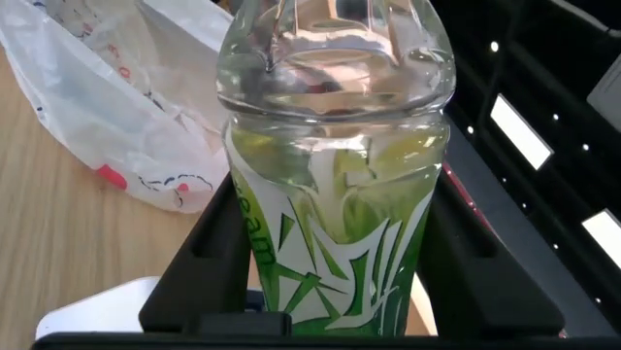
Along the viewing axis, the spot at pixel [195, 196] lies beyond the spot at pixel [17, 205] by 12 cm.
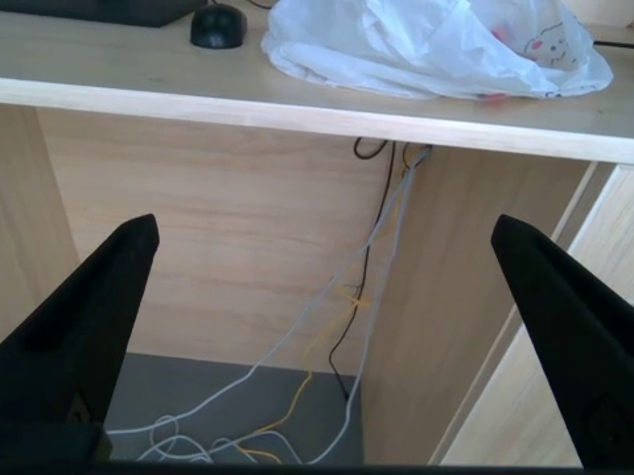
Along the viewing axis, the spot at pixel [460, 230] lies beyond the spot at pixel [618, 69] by 12 cm.
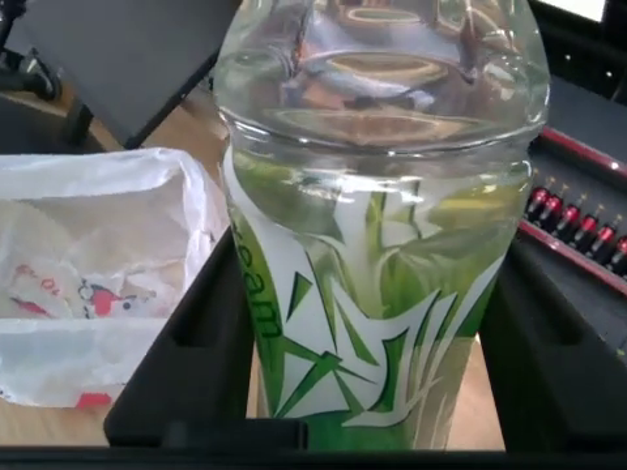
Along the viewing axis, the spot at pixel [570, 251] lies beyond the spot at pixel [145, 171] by 118 cm.
